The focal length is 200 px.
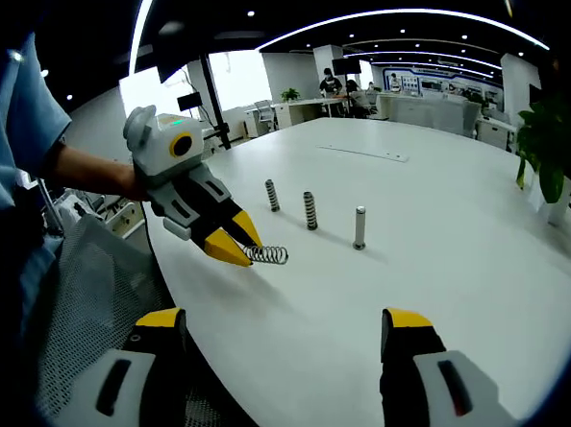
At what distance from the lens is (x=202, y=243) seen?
0.595 ft

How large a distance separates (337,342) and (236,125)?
5182mm

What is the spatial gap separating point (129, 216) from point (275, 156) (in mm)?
2820

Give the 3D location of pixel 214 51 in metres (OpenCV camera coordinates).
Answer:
(-1.679, -3.893, 3.466)

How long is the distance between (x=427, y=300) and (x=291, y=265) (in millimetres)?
169

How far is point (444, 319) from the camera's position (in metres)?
0.136

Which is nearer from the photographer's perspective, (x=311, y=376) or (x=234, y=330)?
(x=311, y=376)

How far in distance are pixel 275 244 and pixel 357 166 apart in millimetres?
310

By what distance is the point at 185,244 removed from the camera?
0.328 meters

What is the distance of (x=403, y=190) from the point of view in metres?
0.347

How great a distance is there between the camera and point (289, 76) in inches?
192.45

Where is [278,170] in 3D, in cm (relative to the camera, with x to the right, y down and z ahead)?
(-1.9, -11.5, 53.1)

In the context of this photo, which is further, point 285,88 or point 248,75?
point 285,88

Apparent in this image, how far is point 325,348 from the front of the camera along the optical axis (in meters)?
0.151

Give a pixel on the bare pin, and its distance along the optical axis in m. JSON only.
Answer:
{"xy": [359, 225], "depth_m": 0.234}

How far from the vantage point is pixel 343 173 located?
0.448 m

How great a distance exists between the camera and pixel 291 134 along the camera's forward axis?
913mm

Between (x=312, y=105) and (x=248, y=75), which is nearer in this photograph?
(x=312, y=105)
